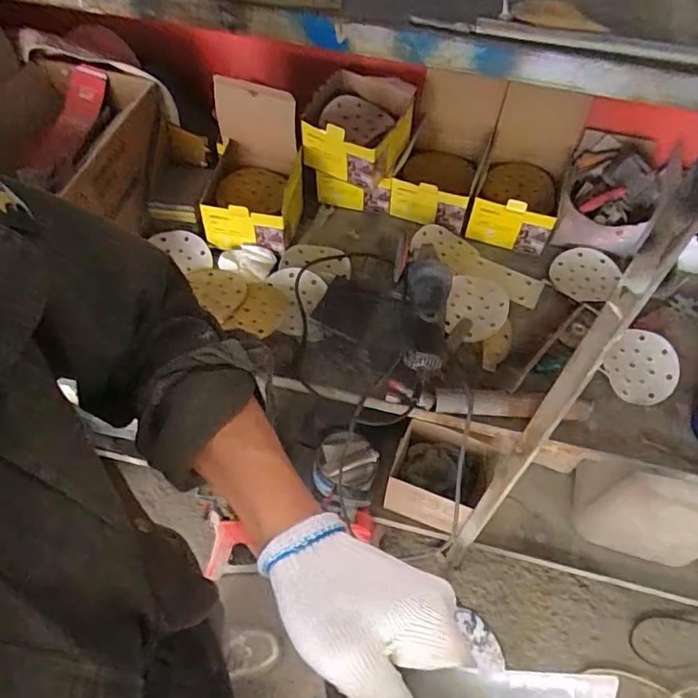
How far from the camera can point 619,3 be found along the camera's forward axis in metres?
0.493

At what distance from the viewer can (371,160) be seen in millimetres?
968

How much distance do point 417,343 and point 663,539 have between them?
2.332 feet

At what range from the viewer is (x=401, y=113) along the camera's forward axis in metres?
1.025

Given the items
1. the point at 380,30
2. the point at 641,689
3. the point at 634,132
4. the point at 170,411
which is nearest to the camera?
the point at 170,411

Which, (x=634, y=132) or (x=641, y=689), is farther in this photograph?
(x=641, y=689)

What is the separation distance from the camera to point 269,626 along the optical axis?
123.8cm

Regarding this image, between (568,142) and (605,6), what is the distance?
0.551m

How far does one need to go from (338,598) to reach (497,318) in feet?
2.590

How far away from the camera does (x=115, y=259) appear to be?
348mm

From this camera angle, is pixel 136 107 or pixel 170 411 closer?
pixel 170 411

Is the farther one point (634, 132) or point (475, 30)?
point (634, 132)

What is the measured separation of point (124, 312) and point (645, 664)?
1476 mm

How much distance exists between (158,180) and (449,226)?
612 millimetres

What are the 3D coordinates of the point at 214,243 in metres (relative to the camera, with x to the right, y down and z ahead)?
(-0.262, -0.206, 1.048)

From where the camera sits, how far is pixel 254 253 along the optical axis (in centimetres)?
103.7

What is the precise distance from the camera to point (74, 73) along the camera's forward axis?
1022mm

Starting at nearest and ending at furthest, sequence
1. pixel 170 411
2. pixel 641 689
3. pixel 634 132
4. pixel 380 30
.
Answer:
pixel 170 411 < pixel 380 30 < pixel 634 132 < pixel 641 689

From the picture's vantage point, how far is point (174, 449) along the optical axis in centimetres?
36.4

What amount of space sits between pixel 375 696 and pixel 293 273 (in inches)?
32.54

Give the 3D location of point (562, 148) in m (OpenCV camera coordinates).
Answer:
(0.409, -0.385, 1.028)

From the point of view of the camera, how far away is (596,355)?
0.659 metres

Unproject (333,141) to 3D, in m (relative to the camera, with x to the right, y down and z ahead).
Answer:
(-0.027, -0.376, 0.976)
